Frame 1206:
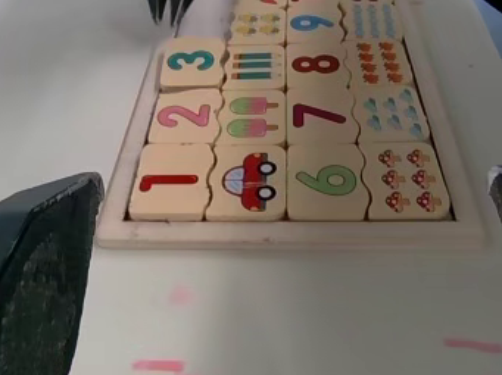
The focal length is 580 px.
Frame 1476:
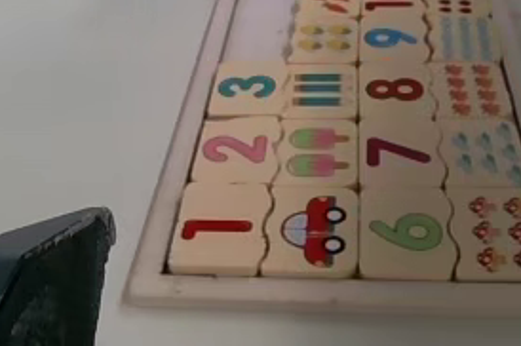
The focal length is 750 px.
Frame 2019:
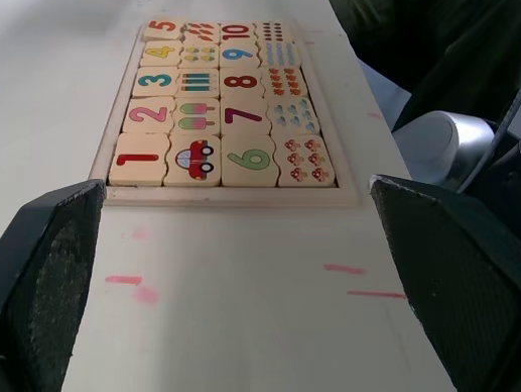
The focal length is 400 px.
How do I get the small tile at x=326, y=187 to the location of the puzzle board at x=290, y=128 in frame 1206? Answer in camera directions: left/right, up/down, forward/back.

1.1 centimeters left, 2.1 centimeters up and 2.5 centimeters forward.

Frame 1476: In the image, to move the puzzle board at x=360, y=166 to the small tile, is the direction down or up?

Down.

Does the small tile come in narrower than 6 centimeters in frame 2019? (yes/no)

Yes.

